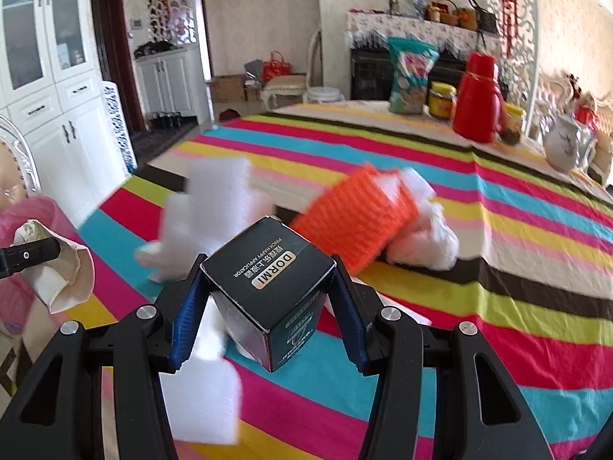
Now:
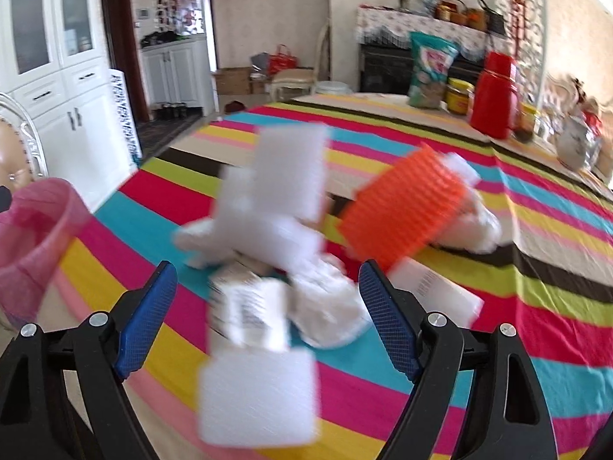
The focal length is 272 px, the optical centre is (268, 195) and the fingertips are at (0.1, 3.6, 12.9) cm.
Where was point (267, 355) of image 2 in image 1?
[194, 362]
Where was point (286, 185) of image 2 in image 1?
[216, 212]
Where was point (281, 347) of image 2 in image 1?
[215, 355]
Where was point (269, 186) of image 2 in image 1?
[203, 213]
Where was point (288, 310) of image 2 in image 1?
[224, 324]
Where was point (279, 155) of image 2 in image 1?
[209, 185]
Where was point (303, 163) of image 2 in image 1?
[229, 193]
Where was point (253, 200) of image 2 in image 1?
[190, 224]
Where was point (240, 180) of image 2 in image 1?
[180, 206]
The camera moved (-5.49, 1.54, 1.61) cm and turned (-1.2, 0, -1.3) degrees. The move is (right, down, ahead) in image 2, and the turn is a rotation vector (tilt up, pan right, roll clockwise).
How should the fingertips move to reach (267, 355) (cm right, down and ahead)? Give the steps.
Same point in image 1: (194, 362)
Lens distortion: too large to triangulate
Depth by eye ≈ 14.3 cm
Right of the camera ≈ -0.1 cm
Down from the camera ≈ 9.7 cm
Offset = (right, down, depth) - fingertips = (-0.1, 9.7, 14.3) - (0.1, 3.6, 12.9) = (-0.2, 6.1, 1.4) cm
Between the fingers? no
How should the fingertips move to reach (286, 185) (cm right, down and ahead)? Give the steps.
Same point in image 1: (216, 212)
Lens distortion: small
Without the rotation = (216, 212) rotated by (1.2, 0, 1.3) degrees = (216, 205)
Disparity in x = 216 - 286 = -70 px
Pixels from centre = 216 - 268 = -52 px
Depth = (focal length · move right - pixels from centre · move ahead) / disparity = (272 · (-5.49) - (-52) · 1.61) / (-70) = (-1493.28 - (-83.72)) / (-70) = -1409.56 / (-70) = 20.1 cm
Right of the camera = (x - centre x) · depth / focal length = (286 - 268) · 20.1 / 272 = 1.3 cm
Down from the camera = (y - centre y) · depth / focal length = (185 - 195) · 20.1 / 272 = -0.7 cm
Offset = (right, down, depth) - fingertips = (1.3, -0.7, 20.1) - (0.1, 3.6, 12.9) = (1.2, -4.3, 7.2) cm
Between the fingers? no
